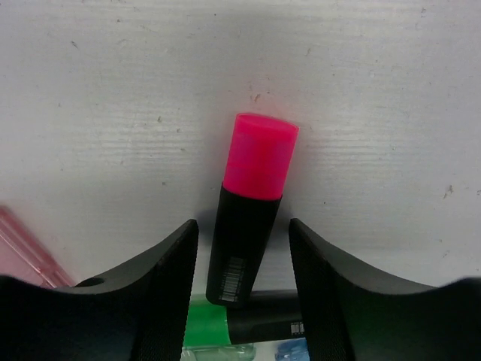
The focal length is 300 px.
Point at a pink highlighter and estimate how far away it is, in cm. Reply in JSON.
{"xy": [263, 143], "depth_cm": 11.6}
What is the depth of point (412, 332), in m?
0.048
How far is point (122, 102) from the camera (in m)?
0.126
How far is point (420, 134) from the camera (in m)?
0.128
